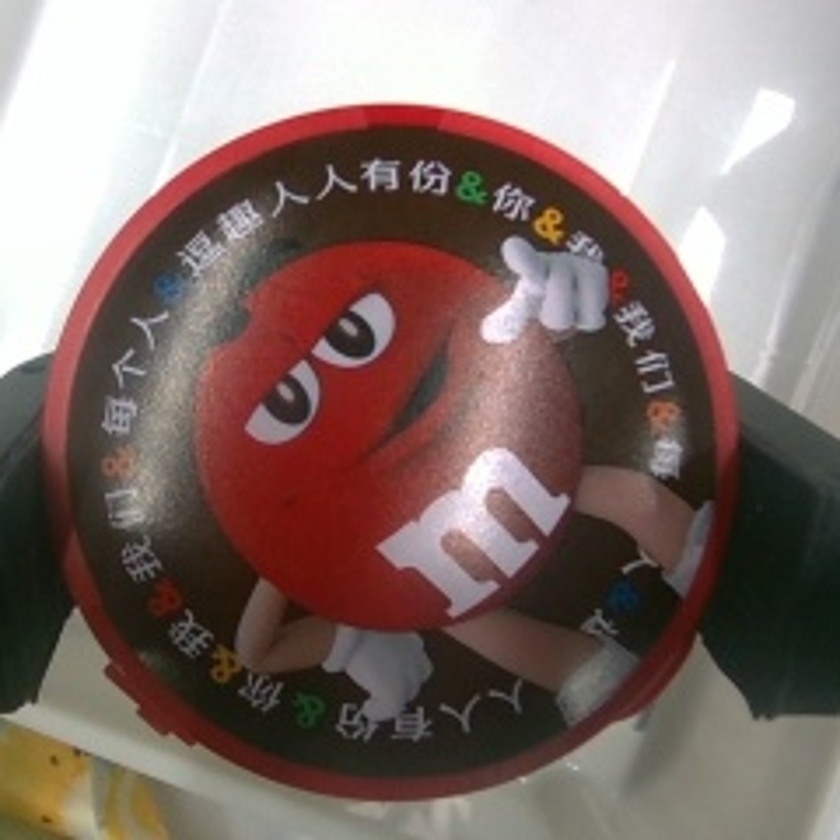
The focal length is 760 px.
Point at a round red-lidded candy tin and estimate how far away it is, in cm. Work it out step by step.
Pixel: (390, 411)
Opposite edges: (388, 106), (388, 796)
Apparent size = 796 - 106 = 690 px
Actual size: about 7.2 cm
Depth = focal length * actual size / apparent size = 760 * 7.2 / 690 = 7.9 cm
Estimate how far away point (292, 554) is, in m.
0.080
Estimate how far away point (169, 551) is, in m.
0.081
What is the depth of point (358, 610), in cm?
8.1
